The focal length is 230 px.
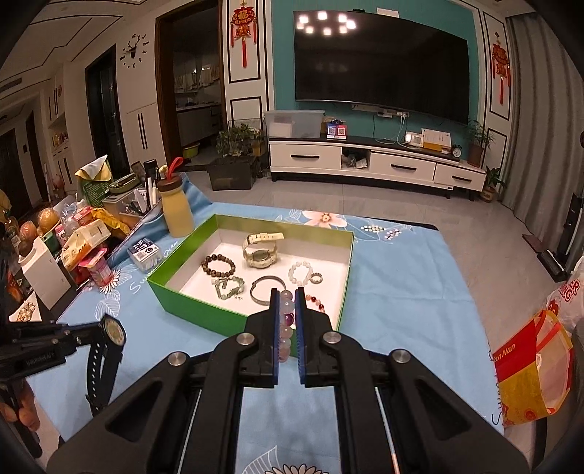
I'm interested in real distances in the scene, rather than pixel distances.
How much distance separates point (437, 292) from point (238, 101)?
219.9 cm

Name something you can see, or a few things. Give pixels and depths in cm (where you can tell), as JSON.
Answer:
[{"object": "cream watch", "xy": [260, 251], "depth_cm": 41.7}, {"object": "black watch", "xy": [111, 334], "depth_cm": 14.3}, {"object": "yellow bottle", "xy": [177, 211], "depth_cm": 47.4}, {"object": "green box", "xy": [204, 306], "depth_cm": 25.3}, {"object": "dark bead bracelet", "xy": [218, 265]}, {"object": "silver bangle", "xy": [266, 289]}]

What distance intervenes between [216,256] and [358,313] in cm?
28.4

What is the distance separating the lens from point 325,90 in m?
1.631

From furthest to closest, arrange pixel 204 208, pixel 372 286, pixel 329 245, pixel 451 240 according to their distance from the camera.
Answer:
pixel 451 240 > pixel 204 208 > pixel 329 245 > pixel 372 286

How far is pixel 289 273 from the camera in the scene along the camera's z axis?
0.386 meters

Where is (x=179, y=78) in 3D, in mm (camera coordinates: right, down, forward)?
(-1971, -2886, 2958)

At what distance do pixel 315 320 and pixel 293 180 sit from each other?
6.390ft

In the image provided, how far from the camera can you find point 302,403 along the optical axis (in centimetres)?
20.9

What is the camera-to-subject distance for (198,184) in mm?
2021

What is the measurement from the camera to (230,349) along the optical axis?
2.73 inches

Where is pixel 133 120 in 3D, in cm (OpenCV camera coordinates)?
(-203.0, -152.9, 211.2)

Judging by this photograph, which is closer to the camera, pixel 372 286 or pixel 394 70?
pixel 372 286

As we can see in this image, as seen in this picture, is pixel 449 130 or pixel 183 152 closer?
pixel 449 130

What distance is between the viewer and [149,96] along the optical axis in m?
1.906

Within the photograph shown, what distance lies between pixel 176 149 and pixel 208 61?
210.4 cm

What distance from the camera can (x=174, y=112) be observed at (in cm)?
221.5

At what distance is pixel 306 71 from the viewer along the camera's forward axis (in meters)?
1.556
